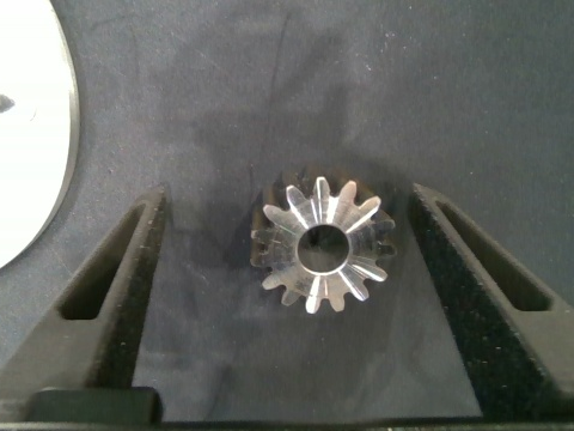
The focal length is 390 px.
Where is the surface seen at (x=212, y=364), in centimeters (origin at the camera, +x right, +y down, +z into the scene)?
(-3.0, 5.9, 15.1)

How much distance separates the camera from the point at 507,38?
0.121 m

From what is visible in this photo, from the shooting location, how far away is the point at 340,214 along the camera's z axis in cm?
11.3

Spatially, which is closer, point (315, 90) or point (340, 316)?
point (315, 90)

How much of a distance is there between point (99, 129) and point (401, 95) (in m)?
0.096

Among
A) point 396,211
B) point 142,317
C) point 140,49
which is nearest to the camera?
point 142,317

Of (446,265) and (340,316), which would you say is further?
(340,316)

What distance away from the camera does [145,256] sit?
9.3cm

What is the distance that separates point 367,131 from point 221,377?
10.8 cm

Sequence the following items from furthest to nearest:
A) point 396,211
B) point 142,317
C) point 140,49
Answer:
point 396,211 > point 140,49 > point 142,317

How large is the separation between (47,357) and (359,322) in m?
0.109

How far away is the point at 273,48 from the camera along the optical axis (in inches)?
4.61

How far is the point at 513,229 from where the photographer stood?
0.139 meters

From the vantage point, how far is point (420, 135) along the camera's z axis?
12.8 centimetres

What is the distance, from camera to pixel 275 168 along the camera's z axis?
0.128 meters

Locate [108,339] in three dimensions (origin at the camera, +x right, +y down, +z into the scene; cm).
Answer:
(-3.3, 2.3, 6.9)

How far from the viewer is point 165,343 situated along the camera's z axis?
147 mm

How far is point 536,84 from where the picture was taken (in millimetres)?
125

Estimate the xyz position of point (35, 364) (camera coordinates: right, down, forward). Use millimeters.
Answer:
(-43, 26, 63)

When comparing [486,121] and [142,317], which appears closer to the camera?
[142,317]

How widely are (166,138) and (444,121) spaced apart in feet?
0.290

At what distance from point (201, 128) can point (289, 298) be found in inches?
2.39

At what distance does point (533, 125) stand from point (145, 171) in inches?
4.95
